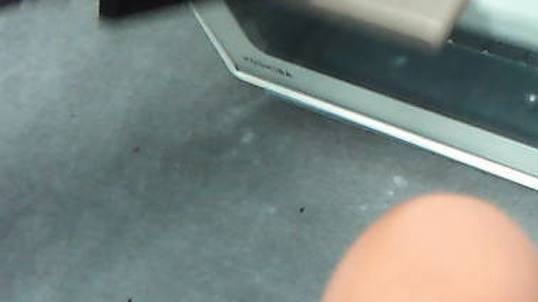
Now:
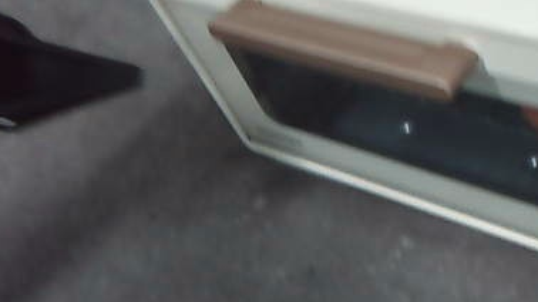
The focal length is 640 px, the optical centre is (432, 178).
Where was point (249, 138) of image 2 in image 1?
[237, 68]
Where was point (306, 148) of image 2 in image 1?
[296, 80]
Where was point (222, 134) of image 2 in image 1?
[208, 66]
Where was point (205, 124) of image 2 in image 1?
[190, 56]
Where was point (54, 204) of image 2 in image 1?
[35, 135]
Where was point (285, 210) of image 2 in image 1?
[274, 145]
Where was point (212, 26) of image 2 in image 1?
out of view
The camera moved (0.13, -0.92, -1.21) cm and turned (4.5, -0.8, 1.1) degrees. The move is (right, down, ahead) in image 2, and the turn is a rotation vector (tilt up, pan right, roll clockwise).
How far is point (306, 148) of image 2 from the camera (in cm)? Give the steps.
Match in image 1: (296, 80)
Lens distortion: small
With the camera's turn undone = (296, 80) rotated by (-4.5, 0.8, -1.1) degrees = (305, 134)
Shift in y = 134 - 148 = -14 px
Pixels from centre = 134 - 178 = -44 px
Depth = (focal length × move down - pixels from centre × move ahead) / shift = (640 × (-0.92) - (-44) × (-1.21)) / (-14) = (-588.8 - 53.24) / (-14) = -642.04 / (-14) = 45.9 cm
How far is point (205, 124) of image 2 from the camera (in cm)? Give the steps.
Match in image 1: (190, 56)
Lens distortion: small
With the camera's turn undone = (190, 56) rotated by (-4.5, 0.8, -1.1) degrees = (201, 112)
Shift in y = 112 - 124 = -12 px
Pixels from centre = 112 - 178 = -66 px
Depth = (focal length × move down - pixels from centre × move ahead) / shift = (640 × (-0.92) - (-66) × (-1.21)) / (-12) = (-588.8 - 79.86) / (-12) = -668.66 / (-12) = 55.7 cm
